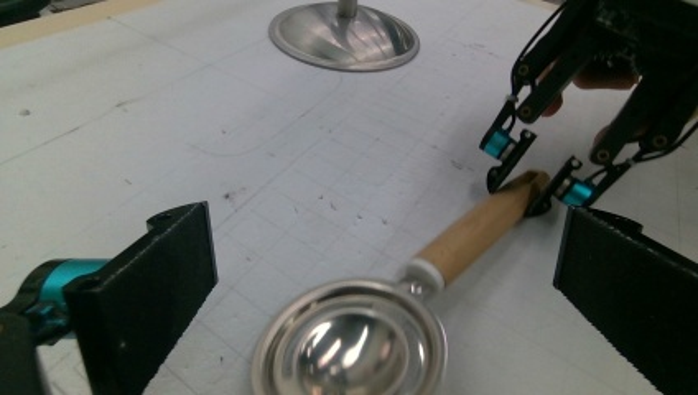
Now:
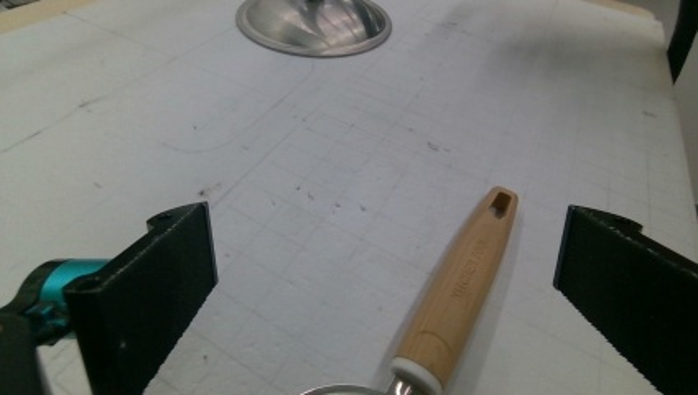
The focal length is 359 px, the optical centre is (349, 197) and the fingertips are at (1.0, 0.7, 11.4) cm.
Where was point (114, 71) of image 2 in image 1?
[151, 74]
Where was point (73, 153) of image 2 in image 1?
[107, 150]
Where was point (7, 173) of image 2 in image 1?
[45, 166]
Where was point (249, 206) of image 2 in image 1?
[272, 212]
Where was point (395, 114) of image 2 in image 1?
[420, 130]
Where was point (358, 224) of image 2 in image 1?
[378, 237]
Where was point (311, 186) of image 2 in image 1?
[334, 197]
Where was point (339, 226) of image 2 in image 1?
[360, 237]
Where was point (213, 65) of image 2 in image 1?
[244, 73]
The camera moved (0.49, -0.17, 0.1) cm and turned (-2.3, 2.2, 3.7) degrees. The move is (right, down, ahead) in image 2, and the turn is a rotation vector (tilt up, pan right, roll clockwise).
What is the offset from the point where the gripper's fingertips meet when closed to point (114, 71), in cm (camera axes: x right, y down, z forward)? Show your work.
Same point in image 1: (151, 74)
Lens distortion: small
With the camera's turn undone = (151, 74) rotated by (2.3, -2.2, -3.7) degrees = (121, 69)
Disparity in x = 121 - 114 = 7 px, too small to triangulate
Depth by eye ~ 26.2 cm
Right of the camera ~ -17.4 cm
Down from the camera ~ -9.3 cm
From the fingertips = (right, down, depth) - fingertips = (-17.4, -9.3, 26.2) - (1.0, 0.7, 11.4) = (-18.4, -10.0, 14.8) cm
Between the fingers? no
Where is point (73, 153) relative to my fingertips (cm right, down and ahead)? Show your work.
Same point in image 1: (107, 150)
Lens distortion: small
With the camera's turn undone = (107, 150) rotated by (2.3, -2.2, -3.7) degrees = (82, 150)
Disparity in x = 82 - 73 = 9 px, too small to triangulate
Depth by eye ~ 20.5 cm
Right of the camera ~ -16.0 cm
Down from the camera ~ -2.5 cm
From the fingertips = (right, down, depth) - fingertips = (-16.0, -2.5, 20.5) - (1.0, 0.7, 11.4) = (-17.0, -3.2, 9.1) cm
Between the fingers? no
